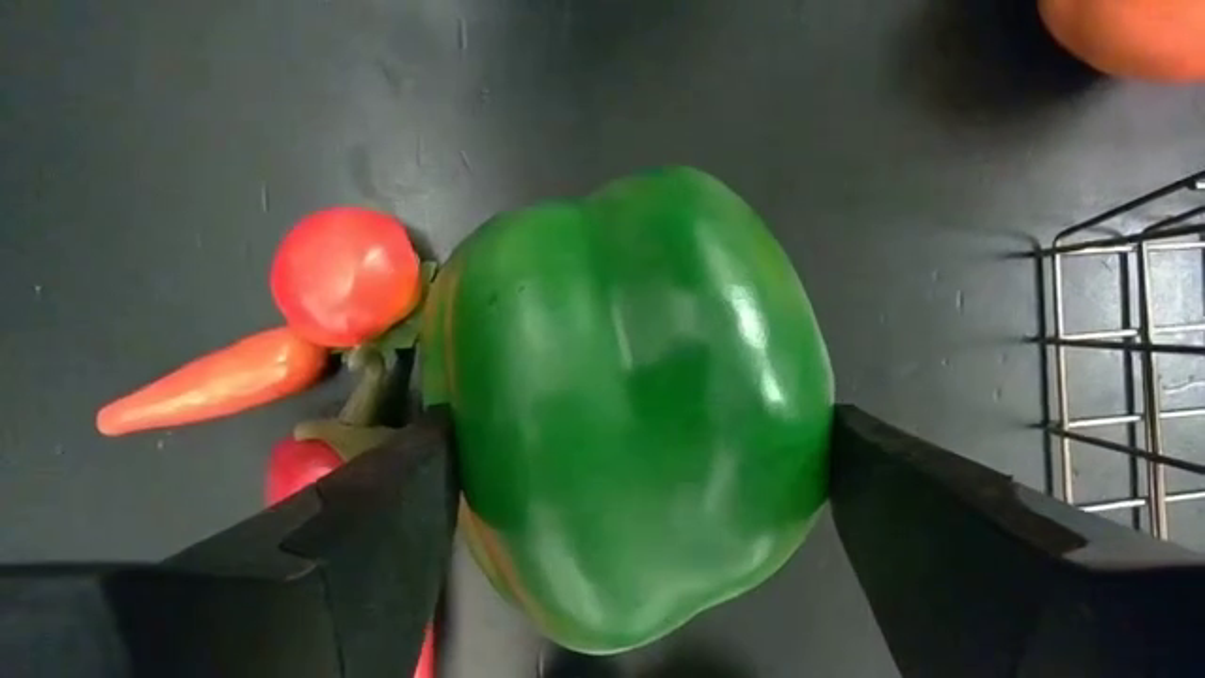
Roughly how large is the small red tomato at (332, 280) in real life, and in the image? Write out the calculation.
Actual size ≈ 3.1 cm
Opposite edges: (279, 308), (412, 241)
Size in pixels = √((412 − 279)² + (308 − 241)²) = 149 px
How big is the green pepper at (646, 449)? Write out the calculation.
Actual size ≈ 7.1 cm
Opposite edges: (572, 199), (696, 614)
Size in pixels = √((696 − 572)² + (614 − 199)²) = 433 px
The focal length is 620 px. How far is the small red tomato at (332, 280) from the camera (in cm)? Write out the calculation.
Depth = focal length × actual size ÷ size in pixels = 620 × 3.1 ÷ 149 = 12.9 cm
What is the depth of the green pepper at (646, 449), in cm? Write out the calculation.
Depth = focal length × actual size ÷ size in pixels = 620 × 7.1 ÷ 433 = 10.2 cm
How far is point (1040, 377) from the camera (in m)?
0.177
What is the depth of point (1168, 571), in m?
0.049
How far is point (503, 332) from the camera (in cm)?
9.5
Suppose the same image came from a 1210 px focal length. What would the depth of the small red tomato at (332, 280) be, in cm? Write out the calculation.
Depth = focal length × actual size ÷ size in pixels = 1210 × 3.1 ÷ 149 = 25.2 cm
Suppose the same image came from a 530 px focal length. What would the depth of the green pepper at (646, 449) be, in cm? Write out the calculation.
Depth = focal length × actual size ÷ size in pixels = 530 × 7.1 ÷ 433 = 8.7 cm
